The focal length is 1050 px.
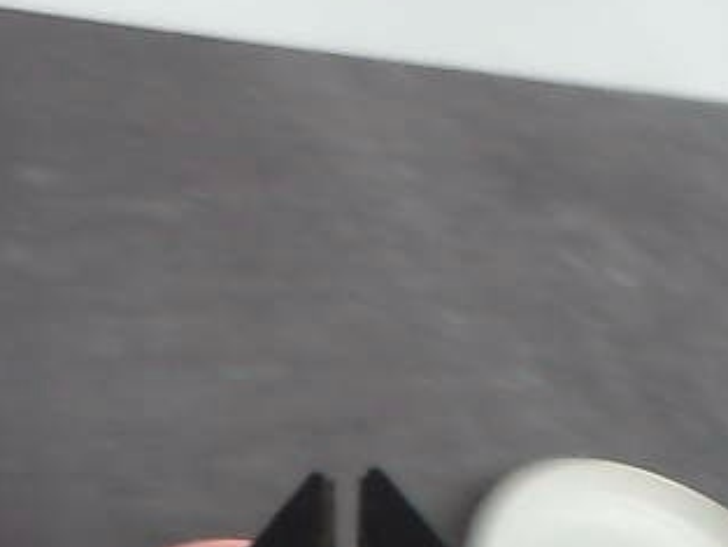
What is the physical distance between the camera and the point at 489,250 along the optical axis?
2.390ft

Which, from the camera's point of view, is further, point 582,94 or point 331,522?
point 582,94

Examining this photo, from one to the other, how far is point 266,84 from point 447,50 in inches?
7.53

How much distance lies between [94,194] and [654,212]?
452mm

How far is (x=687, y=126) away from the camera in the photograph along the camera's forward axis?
1005mm

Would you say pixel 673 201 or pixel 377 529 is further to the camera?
pixel 673 201

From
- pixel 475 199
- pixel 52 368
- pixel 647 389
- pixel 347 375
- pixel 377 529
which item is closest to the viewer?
pixel 377 529

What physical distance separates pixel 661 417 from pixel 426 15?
0.400m

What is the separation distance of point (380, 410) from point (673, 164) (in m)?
0.477

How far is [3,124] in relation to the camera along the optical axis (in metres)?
0.649

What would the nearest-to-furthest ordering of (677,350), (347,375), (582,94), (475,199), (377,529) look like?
(377,529) < (347,375) < (677,350) < (475,199) < (582,94)

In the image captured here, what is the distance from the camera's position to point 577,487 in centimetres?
55.5

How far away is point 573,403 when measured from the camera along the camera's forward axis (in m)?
0.633

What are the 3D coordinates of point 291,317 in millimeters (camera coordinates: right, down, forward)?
(-41, 25, 605)

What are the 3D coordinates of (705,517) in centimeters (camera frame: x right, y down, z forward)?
(18.2, 13.0, 57.0)

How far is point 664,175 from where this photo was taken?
0.907 meters

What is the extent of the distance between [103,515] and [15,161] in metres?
0.254

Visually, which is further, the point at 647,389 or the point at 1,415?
the point at 647,389

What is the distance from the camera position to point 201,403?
0.531 meters

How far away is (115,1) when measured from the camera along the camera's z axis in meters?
0.774

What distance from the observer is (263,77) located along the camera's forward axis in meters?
0.802

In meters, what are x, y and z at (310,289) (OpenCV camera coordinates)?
(-0.032, 0.010, 0.629)

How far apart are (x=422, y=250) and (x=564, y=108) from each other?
30.9 centimetres
